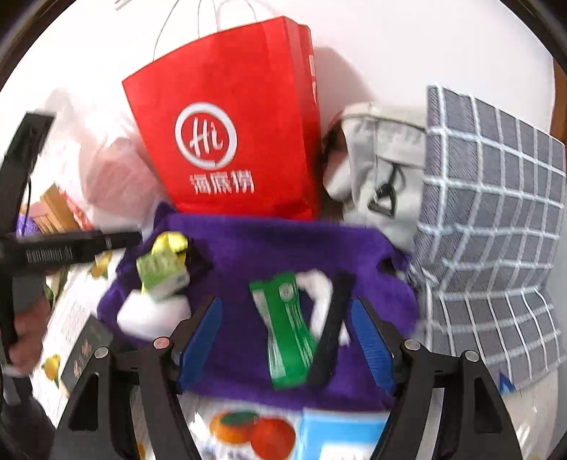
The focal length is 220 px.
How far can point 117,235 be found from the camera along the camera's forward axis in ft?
0.447

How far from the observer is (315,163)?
266 millimetres

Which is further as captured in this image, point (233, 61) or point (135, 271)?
point (135, 271)

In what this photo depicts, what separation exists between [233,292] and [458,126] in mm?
290

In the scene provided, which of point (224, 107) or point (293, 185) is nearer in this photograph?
point (224, 107)

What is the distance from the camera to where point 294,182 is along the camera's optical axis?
25.4 cm

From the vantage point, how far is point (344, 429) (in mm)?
98

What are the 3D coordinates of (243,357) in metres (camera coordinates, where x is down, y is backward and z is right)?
(0.127, -0.196, -0.040)

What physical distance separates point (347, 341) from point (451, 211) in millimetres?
155

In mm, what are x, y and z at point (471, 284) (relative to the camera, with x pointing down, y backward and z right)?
(59, -182, 213)

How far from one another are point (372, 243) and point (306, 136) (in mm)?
138

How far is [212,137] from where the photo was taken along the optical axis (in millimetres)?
232

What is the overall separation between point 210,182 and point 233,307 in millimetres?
162

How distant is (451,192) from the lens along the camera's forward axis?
14.6 centimetres

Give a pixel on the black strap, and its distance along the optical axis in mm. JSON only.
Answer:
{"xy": [332, 331], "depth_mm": 199}

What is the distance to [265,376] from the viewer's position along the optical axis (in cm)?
18.0

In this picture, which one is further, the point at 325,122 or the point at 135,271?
the point at 325,122

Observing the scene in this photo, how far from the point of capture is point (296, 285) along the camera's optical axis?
244 millimetres
